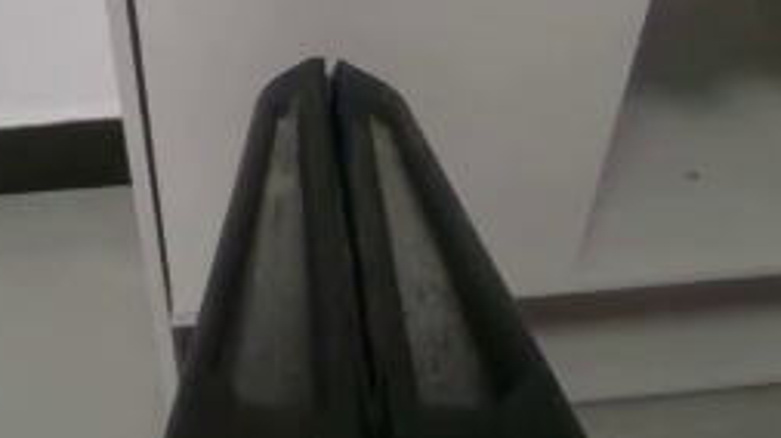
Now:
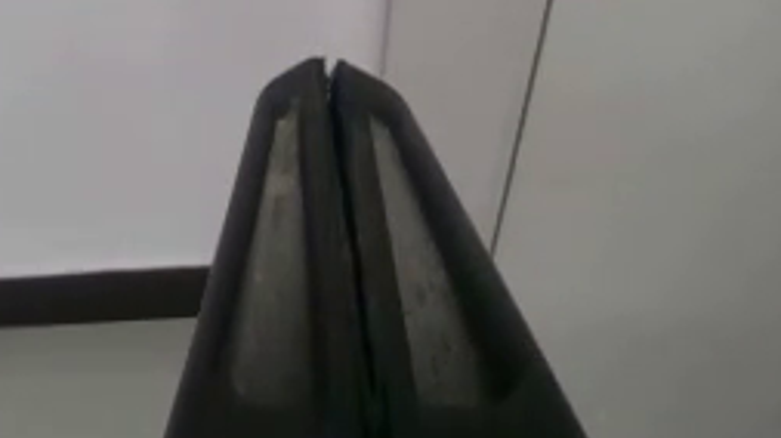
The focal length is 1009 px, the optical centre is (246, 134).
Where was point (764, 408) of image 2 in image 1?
[561, 225]
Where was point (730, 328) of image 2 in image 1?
[475, 93]
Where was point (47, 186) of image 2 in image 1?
out of view
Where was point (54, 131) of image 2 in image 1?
out of view
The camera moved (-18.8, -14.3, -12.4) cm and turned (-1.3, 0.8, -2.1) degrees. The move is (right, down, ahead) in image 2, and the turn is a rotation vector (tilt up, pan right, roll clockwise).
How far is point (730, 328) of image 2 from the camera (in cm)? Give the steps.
Match in image 1: (475, 93)
Lens distortion: small
Corrected for the turn = (475, 93) rotated by (1.3, -0.8, 2.1) degrees = (462, 78)
Parallax in x = 462 - 730 = -268 px
Pixels from centre = 462 - 246 = 216 px
Depth = (focal length · move right - pixels from centre · move ahead) / parallax = (1009 · (-18.8) - 216 · (-12.4)) / (-268) = (-18969.2 - (-2678.4)) / (-268) = -16290.8 / (-268) = 60.8 cm
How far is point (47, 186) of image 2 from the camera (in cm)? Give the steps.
Match in image 1: out of view, so can't triangulate
Depth by eye ≈ 80.1 cm
